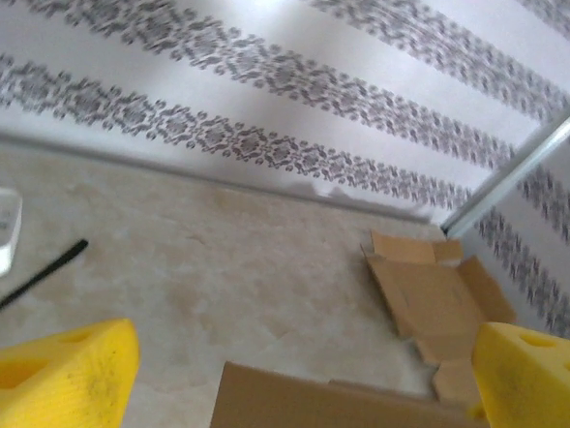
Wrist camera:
<question>In this picture, the box @ column 255, row 399 is left of the gripper or right? Tell me briefly.</question>
<answer>Going by the photo, left.</answer>
<question>how much up/down does the arm need to go, in the gripper frame, to face the box @ column 255, row 399 straight on
No need to be exact. Tell me briefly.</question>
<answer>Just 13 cm down.</answer>
<question>what depth is the box @ column 255, row 399 at
No need to be exact. Tell me briefly.</question>
<answer>Estimated at 22 cm.</answer>
